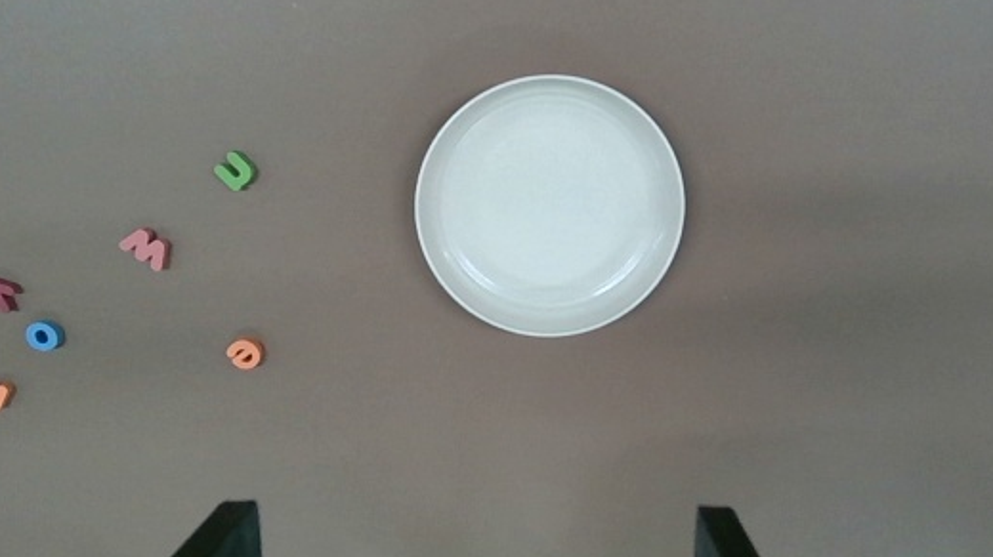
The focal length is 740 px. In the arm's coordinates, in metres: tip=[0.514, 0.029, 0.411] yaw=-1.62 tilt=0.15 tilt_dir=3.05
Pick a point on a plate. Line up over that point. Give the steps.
Plate: at (549, 195)
Spot straight below the gripper: (516, 188)
Gap right in the image ≈ 0.024 m
Gap up in the image ≈ -0.005 m
Image right, in the arm's axes = (cos(yaw), sin(yaw)) = (cos(-1.62), sin(-1.62)) = (-0.049, -0.999)
Image up, in the arm's axes = (-sin(yaw), cos(yaw)) = (0.999, -0.049)
Move = gap right × image right + gap up × image up = 0.024 × (-0.049, -0.999) + (-0.005) × (0.999, -0.049) = (-0.006, -0.024) m
Goal = tip + move = (0.514, 0.029) + (-0.006, -0.024) = (0.508, 0.005) m
Length of the move = √((-0.006)² + (-0.024)²) = 0.025 m
Lined up to begin with (within 0.02 m)? 0.025 ≥ 0.02, so no
